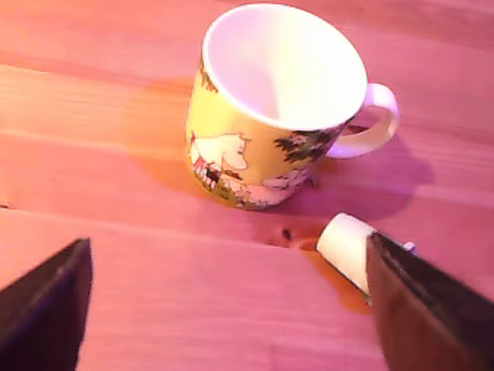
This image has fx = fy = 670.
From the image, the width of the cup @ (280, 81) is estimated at 9.7 cm.
